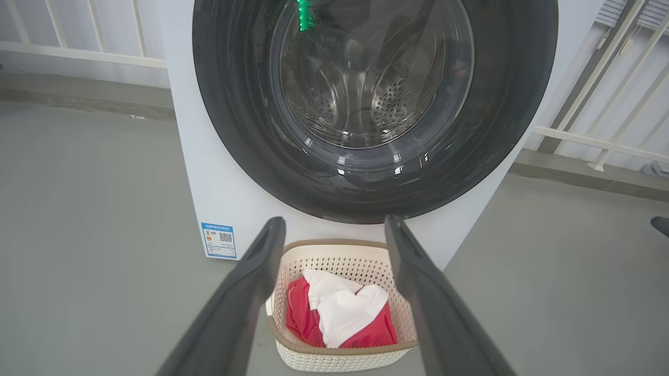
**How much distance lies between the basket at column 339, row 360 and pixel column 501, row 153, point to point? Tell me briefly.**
My estimate is 17.7 inches.

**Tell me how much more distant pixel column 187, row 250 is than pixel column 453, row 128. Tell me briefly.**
6.5 inches behind.

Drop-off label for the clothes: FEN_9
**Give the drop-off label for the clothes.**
FEN_9

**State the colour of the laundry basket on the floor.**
The laundry basket is cream or beige.

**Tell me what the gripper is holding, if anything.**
The gripper isn't holding anything.

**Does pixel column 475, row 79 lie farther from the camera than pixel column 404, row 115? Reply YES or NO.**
NO

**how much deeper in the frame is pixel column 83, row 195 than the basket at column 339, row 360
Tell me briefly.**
Pixel column 83, row 195 sits 7.8 inches further back.

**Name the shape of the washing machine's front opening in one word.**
Round

